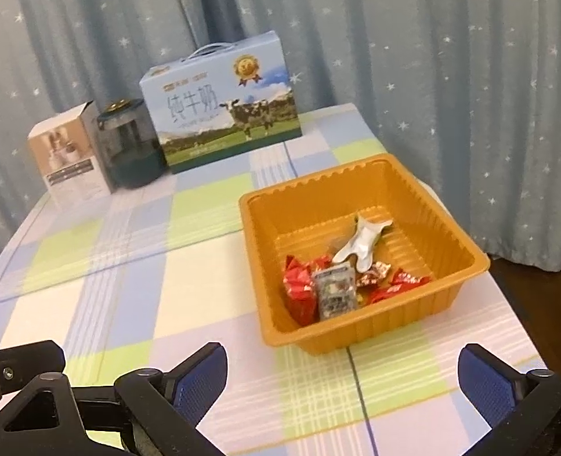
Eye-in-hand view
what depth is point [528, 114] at About 108.4 centimetres
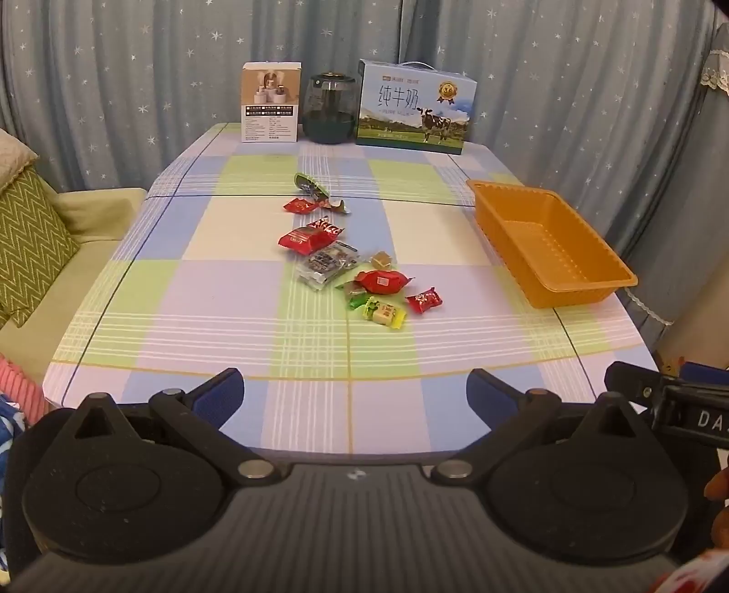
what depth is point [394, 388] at About 32.0 centimetres
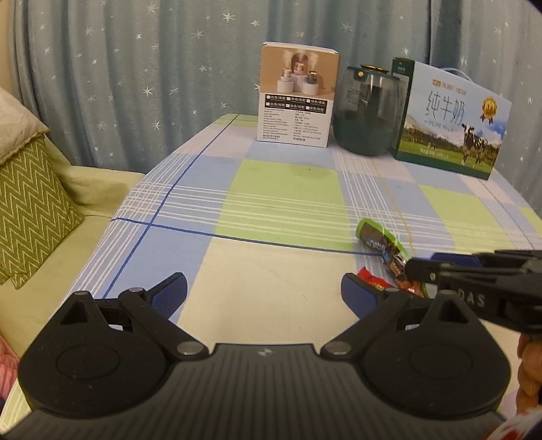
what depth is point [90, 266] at About 21.2 centimetres
